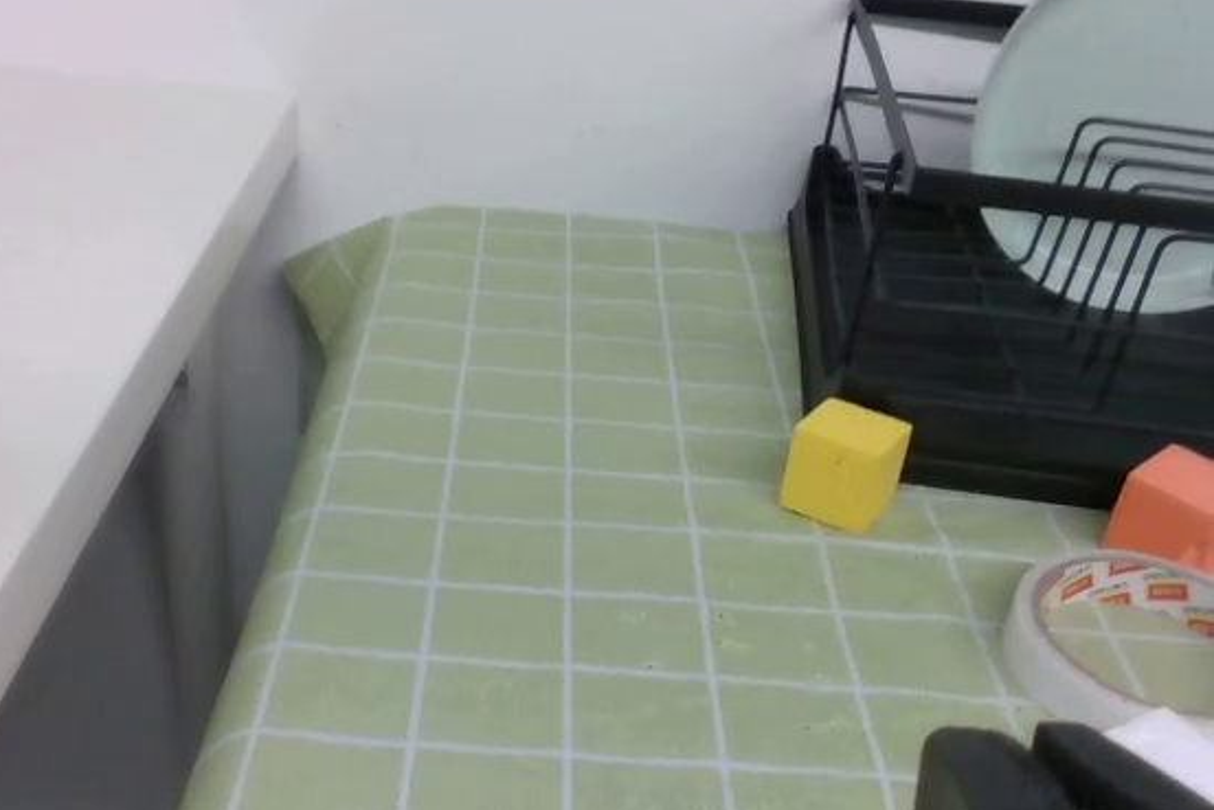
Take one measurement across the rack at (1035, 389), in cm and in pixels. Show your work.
Real size ≈ 19.8 cm
Opposite edges: (791, 249), (1188, 249)
Apparent size = 1188 − 791 = 397 px
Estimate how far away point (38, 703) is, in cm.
109.3
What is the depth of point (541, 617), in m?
0.476
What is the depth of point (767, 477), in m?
0.566
